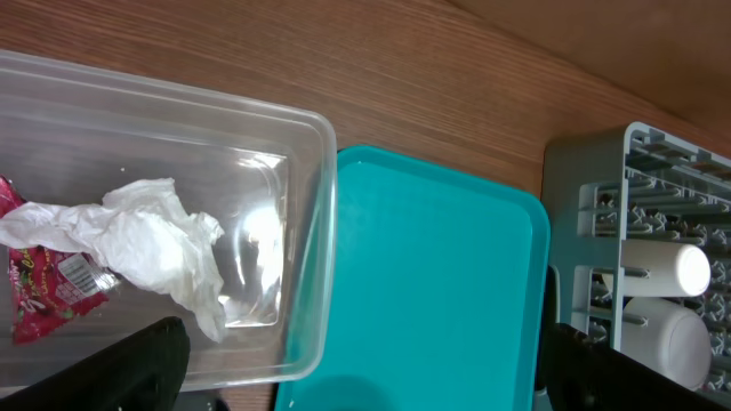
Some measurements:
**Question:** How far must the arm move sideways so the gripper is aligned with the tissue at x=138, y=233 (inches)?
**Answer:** left by 6in

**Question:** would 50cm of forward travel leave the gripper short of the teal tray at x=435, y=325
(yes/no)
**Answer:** no

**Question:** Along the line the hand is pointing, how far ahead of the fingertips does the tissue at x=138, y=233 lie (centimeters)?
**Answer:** 15cm

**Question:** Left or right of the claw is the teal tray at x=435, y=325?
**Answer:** right

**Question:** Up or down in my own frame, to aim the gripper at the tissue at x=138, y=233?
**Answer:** down

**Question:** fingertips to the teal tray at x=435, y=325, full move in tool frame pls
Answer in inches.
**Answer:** right by 3in, down by 9in and forward by 9in

